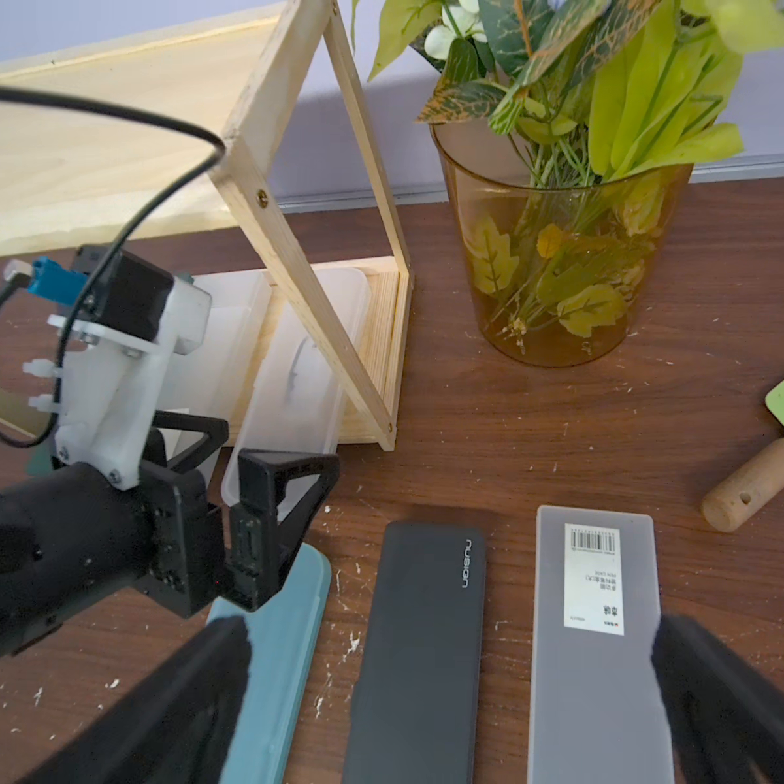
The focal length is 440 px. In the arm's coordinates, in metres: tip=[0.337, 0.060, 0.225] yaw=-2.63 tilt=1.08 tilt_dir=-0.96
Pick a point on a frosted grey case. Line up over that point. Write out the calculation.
Frosted grey case: pixel (598, 714)
Where the gripper would land: (495, 692)
Offset right in the picture ~ 0.055 m
Offset up in the picture ~ -0.010 m
Picture right, in the arm's axes = (cos(yaw), sin(yaw)) = (cos(-2.63), sin(-2.63)) = (-0.872, -0.490)
Picture up, in the arm's axes = (-sin(yaw), cos(yaw)) = (0.490, -0.872)
Move = offset right * picture right + offset up * picture up = 0.055 * (-0.872, -0.490) + (-0.010) * (0.490, -0.872) = (-0.053, -0.018) m
Target = tip + move = (0.337, 0.060) + (-0.053, -0.018) = (0.284, 0.042) m
Length of the move = sqrt((-0.053)**2 + (-0.018)**2) = 0.056 m
Lined up already (within 0.02 m)? 0.056 >= 0.02, so no
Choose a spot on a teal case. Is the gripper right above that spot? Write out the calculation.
Teal case: pixel (285, 624)
Where the gripper would land: (495, 692)
Offset right in the picture ~ -0.135 m
Offset up in the picture ~ 0.035 m
Picture right, in the arm's axes = (cos(yaw), sin(yaw)) = (cos(-2.63), sin(-2.63)) = (-0.872, -0.490)
Picture up, in the arm's axes = (-sin(yaw), cos(yaw)) = (0.490, -0.872)
Move = offset right * picture right + offset up * picture up = -0.135 * (-0.872, -0.490) + 0.035 * (0.490, -0.872) = (0.135, 0.036) m
Target = tip + move = (0.337, 0.060) + (0.135, 0.036) = (0.472, 0.096) m
Length of the move = sqrt(0.135**2 + 0.036**2) = 0.140 m
Lined up (within 0.02 m)? 0.140 >= 0.02, so no
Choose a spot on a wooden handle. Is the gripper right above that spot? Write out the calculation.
Wooden handle: pixel (742, 494)
Where the gripper would land: (495, 692)
Offset right in the picture ~ 0.159 m
Offset up in the picture ~ 0.094 m
Picture right, in the arm's axes = (cos(yaw), sin(yaw)) = (cos(-2.63), sin(-2.63)) = (-0.872, -0.490)
Picture up, in the arm's axes = (-sin(yaw), cos(yaw)) = (0.490, -0.872)
Move = offset right * picture right + offset up * picture up = 0.159 * (-0.872, -0.490) + 0.094 * (0.490, -0.872) = (-0.093, -0.160) m
Target = tip + move = (0.337, 0.060) + (-0.093, -0.160) = (0.244, -0.100) m
Length of the move = sqrt((-0.093)**2 + (-0.160)**2) = 0.185 m
Lined up (within 0.02 m)? 0.185 >= 0.02, so no
